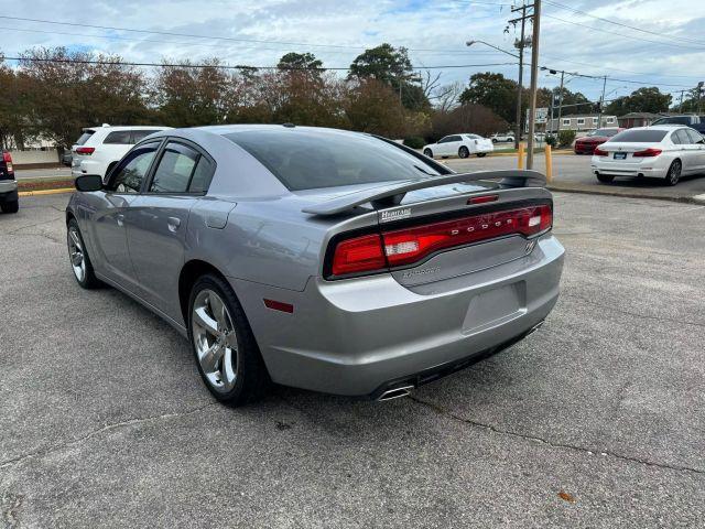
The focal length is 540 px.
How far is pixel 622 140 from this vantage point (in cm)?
1362

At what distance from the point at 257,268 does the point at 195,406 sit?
1013 millimetres

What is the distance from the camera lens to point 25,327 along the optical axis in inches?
167

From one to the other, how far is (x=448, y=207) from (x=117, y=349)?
2.62 m

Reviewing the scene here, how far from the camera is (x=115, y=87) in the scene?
98.5 feet

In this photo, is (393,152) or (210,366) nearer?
(210,366)

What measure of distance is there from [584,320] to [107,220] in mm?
3824

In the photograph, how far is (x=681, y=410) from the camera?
2.86 meters

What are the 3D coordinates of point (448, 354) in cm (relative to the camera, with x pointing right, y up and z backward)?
(44, -41, -244)

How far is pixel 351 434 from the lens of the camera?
270 centimetres

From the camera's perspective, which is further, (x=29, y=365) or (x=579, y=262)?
(x=579, y=262)

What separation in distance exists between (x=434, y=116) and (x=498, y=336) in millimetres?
70519

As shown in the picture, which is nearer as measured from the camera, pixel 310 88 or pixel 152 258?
pixel 152 258

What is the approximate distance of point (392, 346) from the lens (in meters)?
2.30

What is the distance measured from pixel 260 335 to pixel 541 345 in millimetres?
2105

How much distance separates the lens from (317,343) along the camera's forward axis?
233 centimetres

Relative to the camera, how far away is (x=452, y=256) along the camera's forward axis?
8.13ft

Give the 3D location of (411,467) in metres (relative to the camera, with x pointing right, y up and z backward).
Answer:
(0.27, -0.92, -2.43)

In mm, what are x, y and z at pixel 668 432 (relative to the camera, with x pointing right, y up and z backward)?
(1558, -829, -2656)

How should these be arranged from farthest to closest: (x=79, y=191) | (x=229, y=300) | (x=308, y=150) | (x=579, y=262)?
(x=579, y=262), (x=79, y=191), (x=308, y=150), (x=229, y=300)

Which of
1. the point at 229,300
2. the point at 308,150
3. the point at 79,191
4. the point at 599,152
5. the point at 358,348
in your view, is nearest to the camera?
the point at 358,348

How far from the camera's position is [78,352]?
12.3 ft

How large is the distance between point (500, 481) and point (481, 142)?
32.7 meters
